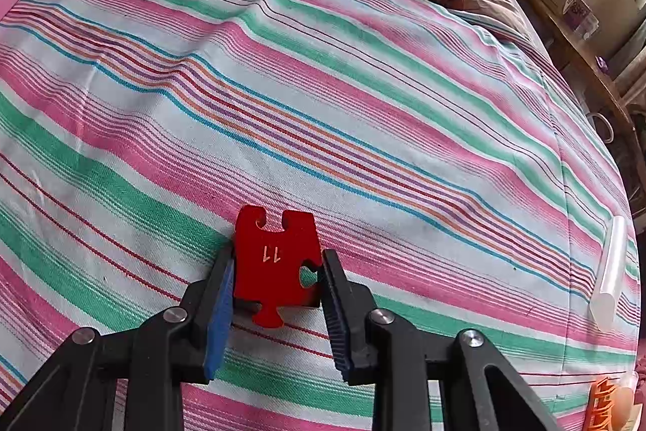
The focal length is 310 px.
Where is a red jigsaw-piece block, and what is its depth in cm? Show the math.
Pixel: (271, 260)
Edges: (235, 266), (319, 266)
Apparent span = 319 - 235 = 84 px
Physical span ≈ 3.1 cm
Depth = focal length * physical span / apparent span = 310 * 3.1 / 84 = 11.4 cm
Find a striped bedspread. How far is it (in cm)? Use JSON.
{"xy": [168, 79], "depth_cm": 14.7}
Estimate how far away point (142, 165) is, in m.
0.128
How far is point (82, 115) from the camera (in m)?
0.132
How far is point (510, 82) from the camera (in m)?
0.242
